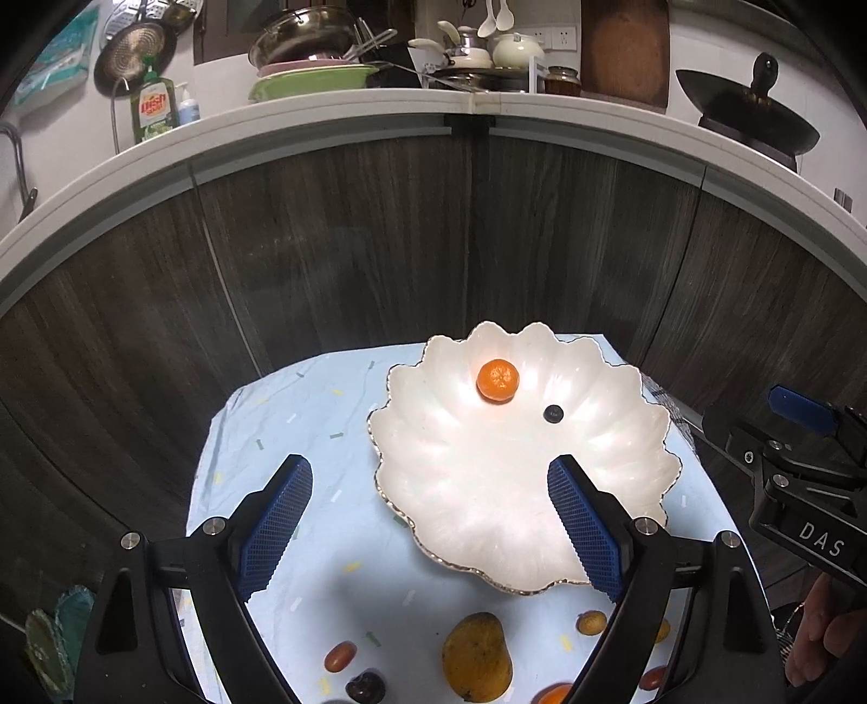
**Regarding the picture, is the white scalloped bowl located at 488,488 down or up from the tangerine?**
down

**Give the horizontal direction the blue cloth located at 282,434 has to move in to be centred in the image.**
right

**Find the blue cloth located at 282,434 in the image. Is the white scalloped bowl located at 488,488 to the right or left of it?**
right

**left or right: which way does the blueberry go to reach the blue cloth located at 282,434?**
left

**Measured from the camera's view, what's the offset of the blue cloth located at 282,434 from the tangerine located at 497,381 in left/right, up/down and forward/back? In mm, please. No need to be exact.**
left: 237mm, then down: 60mm, then back: 4mm

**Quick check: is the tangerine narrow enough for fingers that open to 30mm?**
no

